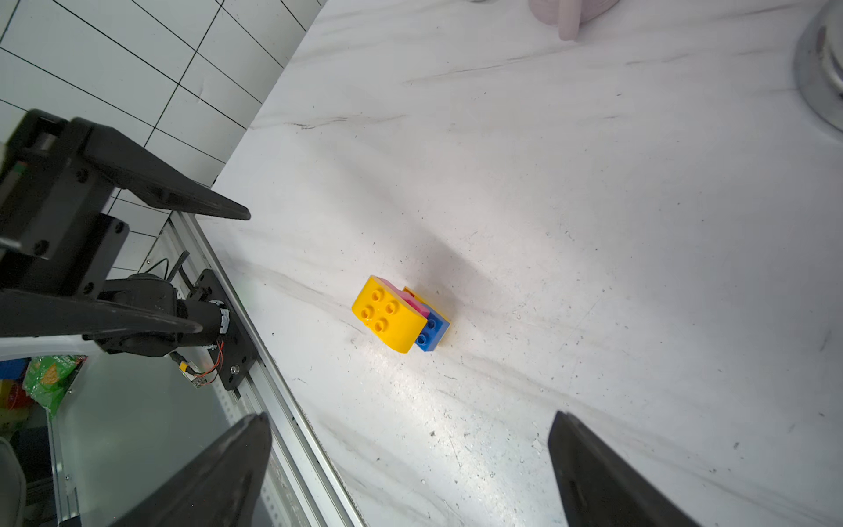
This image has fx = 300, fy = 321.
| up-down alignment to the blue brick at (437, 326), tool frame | 9 centimeters down |
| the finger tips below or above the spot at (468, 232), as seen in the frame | below |
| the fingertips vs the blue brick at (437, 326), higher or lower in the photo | lower |
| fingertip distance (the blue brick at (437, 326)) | 19 centimeters |
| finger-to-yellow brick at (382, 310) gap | 15 centimeters |
